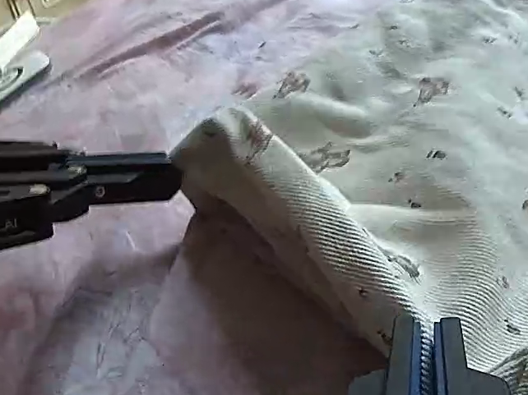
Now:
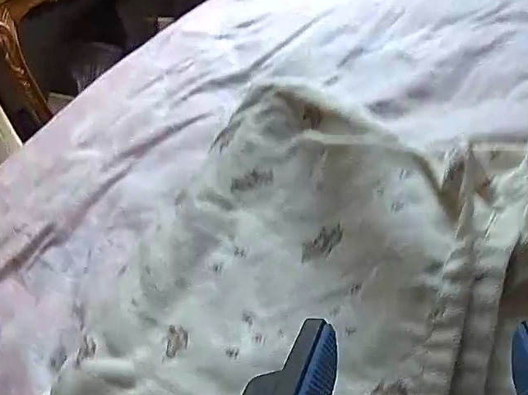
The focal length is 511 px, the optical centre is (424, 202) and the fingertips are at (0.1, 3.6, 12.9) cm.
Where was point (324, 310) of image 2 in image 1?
out of view
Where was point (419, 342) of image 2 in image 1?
out of view
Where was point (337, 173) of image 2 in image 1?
out of view
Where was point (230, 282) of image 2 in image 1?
[502, 58]
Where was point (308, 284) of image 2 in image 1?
out of view
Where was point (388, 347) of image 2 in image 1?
out of view
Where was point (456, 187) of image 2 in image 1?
out of view
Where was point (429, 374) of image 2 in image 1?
out of view
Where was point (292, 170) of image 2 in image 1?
out of view
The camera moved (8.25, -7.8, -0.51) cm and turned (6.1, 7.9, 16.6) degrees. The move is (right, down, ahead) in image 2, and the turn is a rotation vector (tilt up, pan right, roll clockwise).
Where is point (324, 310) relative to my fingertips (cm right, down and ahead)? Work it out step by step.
In image 1: out of view, so can't triangulate
Depth ≈ 22.3 cm
Right of the camera ≈ -4.5 cm
Down from the camera ≈ 4.9 cm
From the fingertips = (right, down, depth) − fingertips = (-4.5, 4.9, 22.3) − (0.1, 3.6, 12.9) = (-4.6, 1.3, 9.4) cm
If I closed now, would that point be between the fingertips? no
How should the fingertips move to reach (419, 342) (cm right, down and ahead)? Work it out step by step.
In image 1: out of view, so can't triangulate
Depth ≈ 19.1 cm
Right of the camera ≈ -0.2 cm
Down from the camera ≈ 5.4 cm
From the fingertips = (right, down, depth) − fingertips = (-0.2, 5.4, 19.1) − (0.1, 3.6, 12.9) = (-0.3, 1.8, 6.2) cm
If I closed now, would that point be between the fingertips? no
